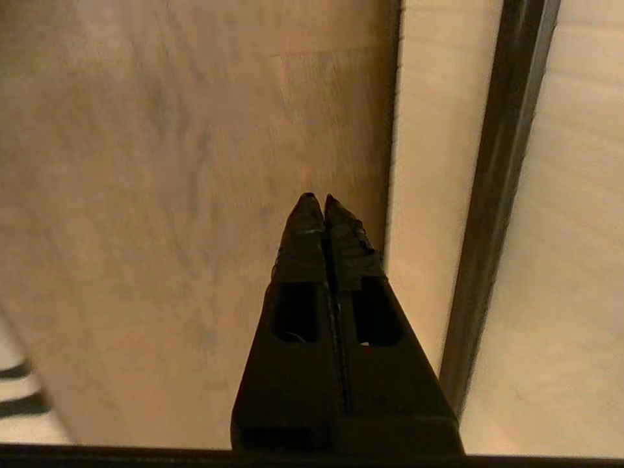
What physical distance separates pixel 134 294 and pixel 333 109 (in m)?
0.333

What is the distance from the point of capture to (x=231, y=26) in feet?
1.372

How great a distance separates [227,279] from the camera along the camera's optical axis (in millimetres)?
545

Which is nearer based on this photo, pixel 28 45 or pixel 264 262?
pixel 28 45

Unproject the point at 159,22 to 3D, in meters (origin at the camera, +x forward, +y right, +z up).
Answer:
(0.395, -0.149, 0.206)

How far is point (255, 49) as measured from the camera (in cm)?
43.6

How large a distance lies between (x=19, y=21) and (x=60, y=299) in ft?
0.986

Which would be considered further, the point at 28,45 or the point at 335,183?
the point at 335,183

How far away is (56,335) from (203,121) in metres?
0.324

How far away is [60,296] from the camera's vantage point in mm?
476

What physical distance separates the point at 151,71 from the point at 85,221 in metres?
0.180

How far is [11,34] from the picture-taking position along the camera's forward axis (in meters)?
0.358

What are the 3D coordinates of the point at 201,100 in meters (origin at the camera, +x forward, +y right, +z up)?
(0.438, -0.118, 0.142)

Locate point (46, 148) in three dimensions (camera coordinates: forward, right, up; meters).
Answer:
(0.405, -0.271, 0.087)

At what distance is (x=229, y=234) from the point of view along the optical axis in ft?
1.695

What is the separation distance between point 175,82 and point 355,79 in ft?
0.659

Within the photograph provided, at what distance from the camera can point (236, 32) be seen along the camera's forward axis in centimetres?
42.2

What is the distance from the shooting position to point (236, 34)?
0.423 metres

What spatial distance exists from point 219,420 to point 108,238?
0.361 m

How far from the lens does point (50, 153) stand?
0.408 m
